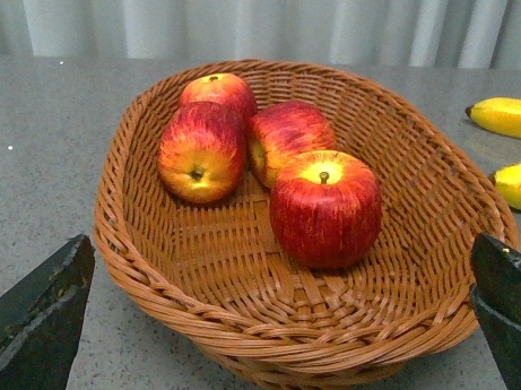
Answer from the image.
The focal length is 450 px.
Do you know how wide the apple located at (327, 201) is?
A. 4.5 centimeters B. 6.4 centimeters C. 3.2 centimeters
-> B
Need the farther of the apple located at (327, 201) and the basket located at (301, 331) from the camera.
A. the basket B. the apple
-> B
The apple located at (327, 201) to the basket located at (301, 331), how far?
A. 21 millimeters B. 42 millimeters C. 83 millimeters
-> C
